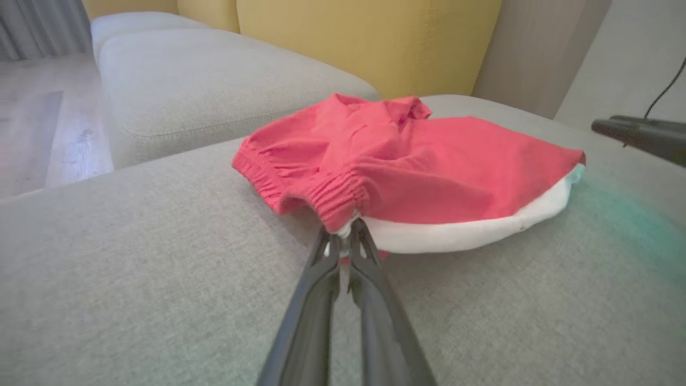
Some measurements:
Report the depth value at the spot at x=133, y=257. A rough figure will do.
150 millimetres

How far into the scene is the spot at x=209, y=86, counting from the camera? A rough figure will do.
482 millimetres

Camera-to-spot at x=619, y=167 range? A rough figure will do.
308 millimetres

